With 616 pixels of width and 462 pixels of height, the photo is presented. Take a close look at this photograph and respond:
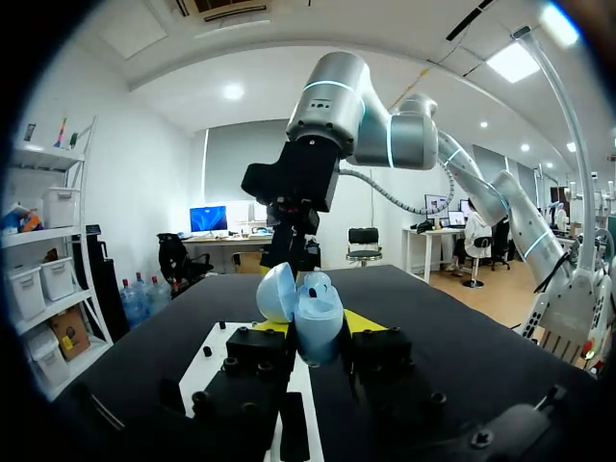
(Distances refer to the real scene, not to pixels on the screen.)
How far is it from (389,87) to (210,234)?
9.989ft

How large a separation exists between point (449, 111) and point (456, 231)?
177.9 centimetres

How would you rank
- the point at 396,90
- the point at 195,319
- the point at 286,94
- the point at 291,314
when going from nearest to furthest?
the point at 291,314
the point at 195,319
the point at 396,90
the point at 286,94

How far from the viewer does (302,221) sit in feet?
0.699

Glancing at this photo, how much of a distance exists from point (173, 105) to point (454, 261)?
453.4 cm

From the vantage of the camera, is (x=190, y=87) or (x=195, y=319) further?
(x=190, y=87)

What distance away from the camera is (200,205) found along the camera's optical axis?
282.3 centimetres

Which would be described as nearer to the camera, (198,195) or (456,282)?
(456,282)

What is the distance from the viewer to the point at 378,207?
292.3 cm

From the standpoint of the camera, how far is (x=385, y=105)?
2282 millimetres

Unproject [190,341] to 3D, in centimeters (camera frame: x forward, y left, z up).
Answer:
(25.1, 21.0, -17.5)

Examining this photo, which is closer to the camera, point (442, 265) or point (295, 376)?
point (295, 376)

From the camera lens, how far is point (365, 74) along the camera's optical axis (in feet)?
0.776

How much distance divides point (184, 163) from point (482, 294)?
443.1 centimetres

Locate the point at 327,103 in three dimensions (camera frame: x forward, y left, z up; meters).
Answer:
(0.207, -0.012, 0.158)

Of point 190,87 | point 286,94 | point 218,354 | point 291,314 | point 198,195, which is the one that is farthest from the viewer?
point 198,195

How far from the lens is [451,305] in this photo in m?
0.337

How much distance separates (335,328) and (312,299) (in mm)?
20

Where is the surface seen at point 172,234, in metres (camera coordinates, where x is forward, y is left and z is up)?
(1.723, 1.508, 0.007)

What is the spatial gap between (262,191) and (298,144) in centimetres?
7.0

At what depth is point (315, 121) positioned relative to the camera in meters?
0.207

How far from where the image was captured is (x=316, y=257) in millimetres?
2565

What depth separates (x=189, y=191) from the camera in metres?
2.776
